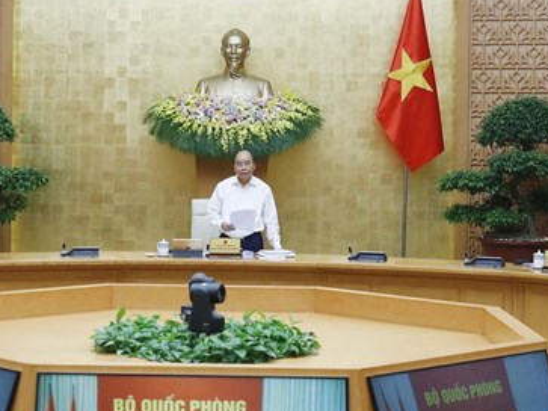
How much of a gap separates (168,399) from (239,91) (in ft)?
21.1

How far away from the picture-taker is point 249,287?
4560 millimetres

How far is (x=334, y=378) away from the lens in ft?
9.43

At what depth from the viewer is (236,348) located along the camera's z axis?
315cm

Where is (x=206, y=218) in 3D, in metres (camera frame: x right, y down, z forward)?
(-0.53, 0.10, 7.94)

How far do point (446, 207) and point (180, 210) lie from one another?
8.17 ft

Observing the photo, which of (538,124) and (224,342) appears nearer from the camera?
(224,342)

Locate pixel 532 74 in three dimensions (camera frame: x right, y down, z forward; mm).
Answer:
(2287, -1156, 9218)

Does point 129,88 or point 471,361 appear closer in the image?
point 471,361

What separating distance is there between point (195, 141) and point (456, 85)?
8.22 ft

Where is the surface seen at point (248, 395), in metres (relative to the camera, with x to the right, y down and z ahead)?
(-0.07, 0.53, 2.87)

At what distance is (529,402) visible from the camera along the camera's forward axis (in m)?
3.34

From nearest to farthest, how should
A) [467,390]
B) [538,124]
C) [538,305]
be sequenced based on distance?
[467,390]
[538,305]
[538,124]

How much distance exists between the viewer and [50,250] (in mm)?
9604

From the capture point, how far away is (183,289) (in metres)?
4.50

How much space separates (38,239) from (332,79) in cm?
315

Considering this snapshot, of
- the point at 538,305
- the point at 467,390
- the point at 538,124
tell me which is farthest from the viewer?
the point at 538,124

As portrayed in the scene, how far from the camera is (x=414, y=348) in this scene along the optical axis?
11.8 ft

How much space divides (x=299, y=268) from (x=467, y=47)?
3.41m

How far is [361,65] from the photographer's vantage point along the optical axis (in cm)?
964

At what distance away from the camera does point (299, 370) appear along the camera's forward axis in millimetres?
2868

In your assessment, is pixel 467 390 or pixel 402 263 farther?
pixel 402 263

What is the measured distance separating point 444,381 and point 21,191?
20.7 feet
